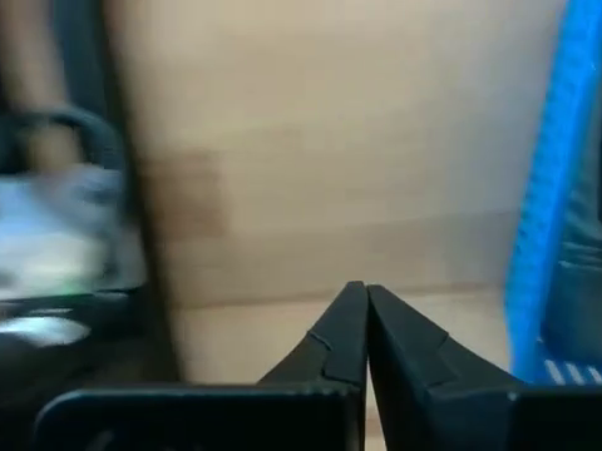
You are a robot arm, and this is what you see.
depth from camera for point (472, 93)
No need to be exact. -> 16 centimeters
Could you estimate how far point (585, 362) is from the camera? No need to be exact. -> 15 centimeters
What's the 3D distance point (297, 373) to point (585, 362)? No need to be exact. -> 14 centimeters
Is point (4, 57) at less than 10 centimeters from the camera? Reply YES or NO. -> NO
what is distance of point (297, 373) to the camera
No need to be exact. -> 6 centimeters
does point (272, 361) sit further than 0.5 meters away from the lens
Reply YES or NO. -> NO
